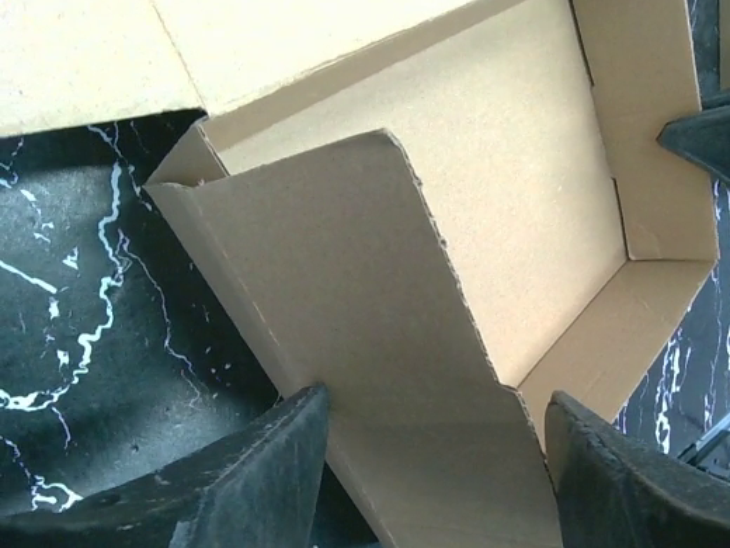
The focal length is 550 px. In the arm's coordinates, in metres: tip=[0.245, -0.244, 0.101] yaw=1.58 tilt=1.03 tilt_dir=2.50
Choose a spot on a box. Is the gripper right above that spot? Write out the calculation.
Box: pixel (515, 243)
Where the gripper would land: (432, 402)
Error right in the picture ≈ 0.139 m
Error up in the picture ≈ 0.049 m
Picture right, in the arm's axes = (cos(yaw), sin(yaw)) = (cos(1.58), sin(1.58)) = (-0.009, 1.000)
Picture up, in the arm's axes = (-sin(yaw), cos(yaw)) = (-1.000, -0.009)
Move = error right * picture right + error up * picture up = 0.139 * (-0.009, 1.000) + 0.049 * (-1.000, -0.009) = (-0.050, 0.139) m
New position = tip + move = (0.245, -0.244) + (-0.050, 0.139) = (0.195, -0.105) m
Distance to move = sqrt((-0.050)^2 + 0.139^2) = 0.148 m
Lined up (within 0.02 m)? 0.148 >= 0.02, so no
